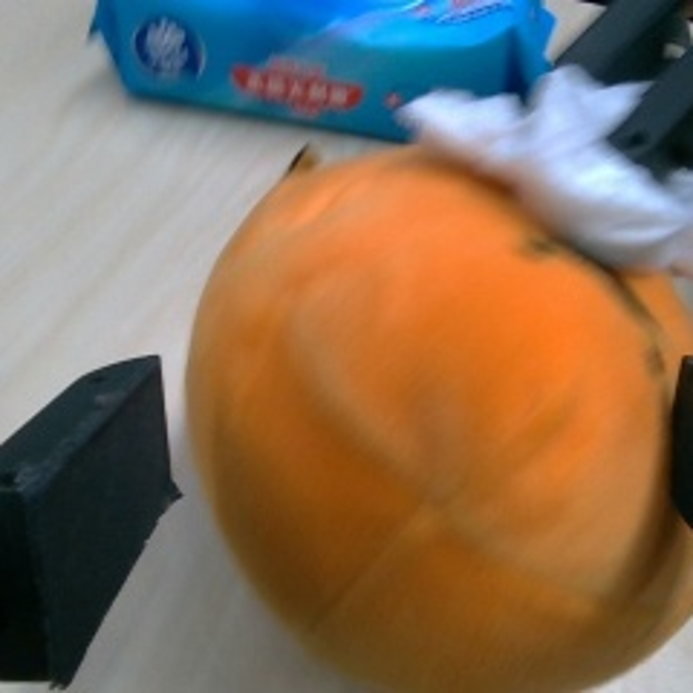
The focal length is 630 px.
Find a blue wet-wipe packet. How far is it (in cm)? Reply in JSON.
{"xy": [321, 64], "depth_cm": 27.3}
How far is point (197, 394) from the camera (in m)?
0.10
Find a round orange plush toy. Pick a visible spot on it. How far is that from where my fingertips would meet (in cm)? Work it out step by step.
Where the fingertips would meet: pixel (414, 388), depth ≈ 11.4 cm
Round orange plush toy: pixel (431, 368), depth ≈ 9.3 cm
Ahead = object depth − fingertip depth = 9.3 − 11.4 = -2.1 cm
Right of the fingertips ≈ 0.1 cm
Down from the fingertips ≈ -0.4 cm
Distance = √(ahead² + right² + down²) = √((-2.1)² + 0.1² + (-0.4)²) = 2.1 cm
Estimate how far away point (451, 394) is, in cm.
9.2
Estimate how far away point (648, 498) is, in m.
0.09
